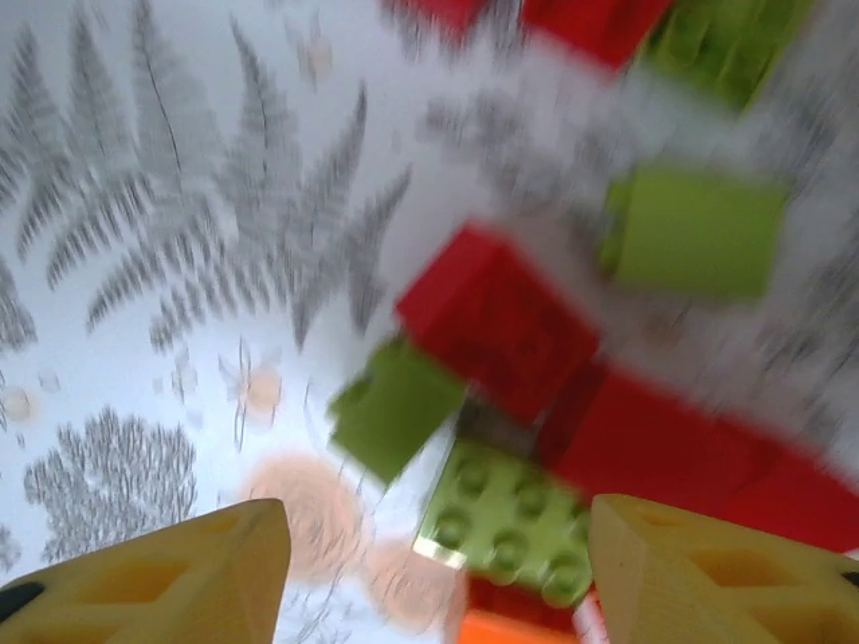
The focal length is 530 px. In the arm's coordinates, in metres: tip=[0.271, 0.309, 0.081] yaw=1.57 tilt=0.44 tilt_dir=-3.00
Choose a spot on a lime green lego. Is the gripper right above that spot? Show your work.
Lime green lego: at (502, 519)
Spot straight below the gripper: (449, 455)
Offset right in the image ≈ 0.013 m
Offset up in the image ≈ -0.018 m
Image right, in the arm's axes = (cos(yaw), sin(yaw)) = (cos(1.57), sin(1.57)) = (0.001, 1.000)
Image up, in the arm's axes = (-sin(yaw), cos(yaw)) = (-1.000, 0.001)
Move = offset right * image right + offset up * image up = 0.013 * (0.001, 1.000) + (-0.018) * (-1.000, 0.001) = (0.018, 0.013) m
Target = tip + move = (0.271, 0.309) + (0.018, 0.013) = (0.289, 0.322) m
Length of the move = sqrt(0.018^2 + 0.013^2) = 0.022 m
Lined up (within 0.02 m)? 0.022 >= 0.02, so no
